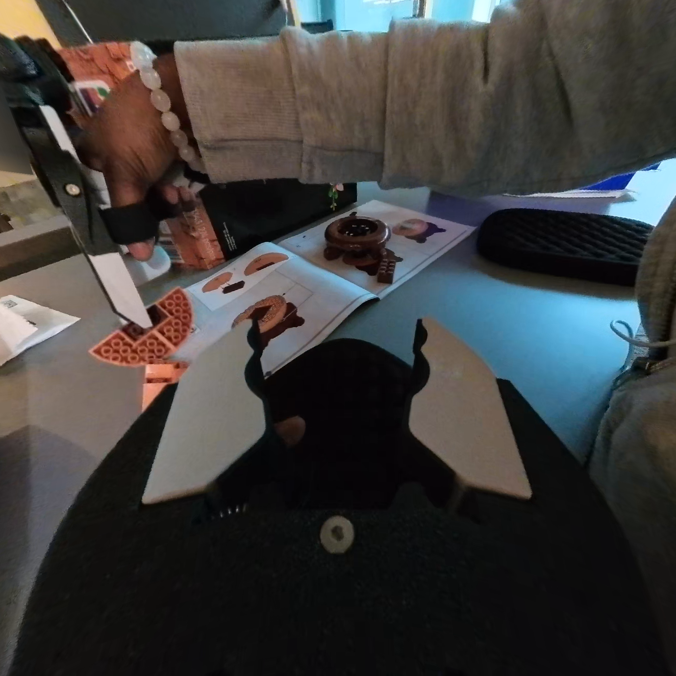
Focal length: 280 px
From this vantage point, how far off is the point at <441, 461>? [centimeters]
Around 6.5 centimeters.
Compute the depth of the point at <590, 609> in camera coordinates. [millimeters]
It's 44 millimeters away.
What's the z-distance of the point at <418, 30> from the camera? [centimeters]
About 17.7 centimeters from the camera.
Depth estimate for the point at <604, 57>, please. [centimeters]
The point at <604, 57> sits about 15.7 centimeters away.
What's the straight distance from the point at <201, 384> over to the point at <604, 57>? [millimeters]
The distance is about 264 millimeters.
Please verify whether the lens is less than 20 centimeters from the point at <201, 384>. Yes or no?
yes
